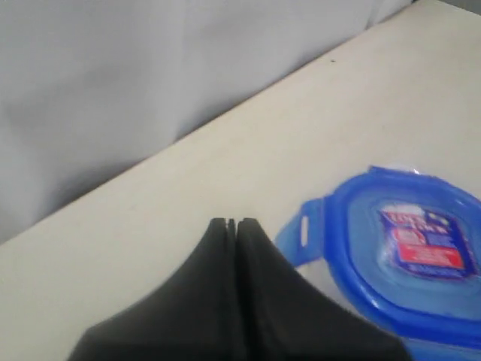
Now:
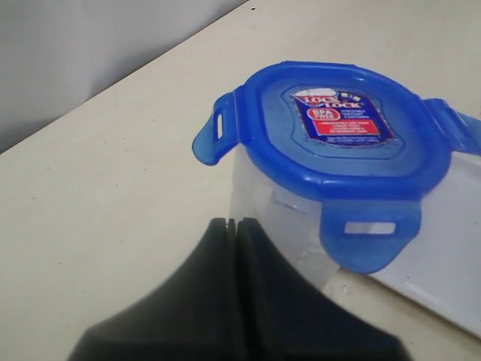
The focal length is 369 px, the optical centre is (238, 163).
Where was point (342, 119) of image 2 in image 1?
[427, 244]
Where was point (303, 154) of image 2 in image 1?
[385, 282]
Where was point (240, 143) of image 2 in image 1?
[322, 258]
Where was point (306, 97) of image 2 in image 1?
[393, 214]
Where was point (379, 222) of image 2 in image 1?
out of view
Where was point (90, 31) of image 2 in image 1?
[184, 83]
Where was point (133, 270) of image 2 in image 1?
hidden
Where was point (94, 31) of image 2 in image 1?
[187, 83]
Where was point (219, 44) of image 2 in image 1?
[297, 96]
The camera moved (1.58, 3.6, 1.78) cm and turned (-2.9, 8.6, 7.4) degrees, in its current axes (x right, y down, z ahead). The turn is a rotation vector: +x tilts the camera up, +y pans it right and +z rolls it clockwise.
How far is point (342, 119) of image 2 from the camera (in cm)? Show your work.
Same point in image 1: (427, 244)
Lens distortion: small
Without the rotation = (427, 244) rotated by (2.9, -8.6, -7.4) degrees = (367, 200)
Disparity in y = 200 - 119 = 81 px
Pixels from centre = 200 - 163 = 37 px
Depth = (focal length × move down - pixels from centre × move ahead) / disparity = (369 × 3.6 - 37 × 1.78) / 81 = (1328.4 - 65.86) / 81 = 1262.54 / 81 = 15.6 cm
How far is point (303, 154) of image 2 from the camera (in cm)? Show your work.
Same point in image 1: (385, 282)
Lens distortion: small
Without the rotation = (385, 282) rotated by (2.9, -8.6, -7.4) degrees = (334, 241)
Disparity in y = 241 - 154 = 87 px
Pixels from centre = 241 - 163 = 78 px
Depth = (focal length × move down - pixels from centre × move ahead) / disparity = (369 × 3.6 - 78 × 1.78) / 87 = (1328.4 - 138.84) / 87 = 1189.56 / 87 = 13.7 cm
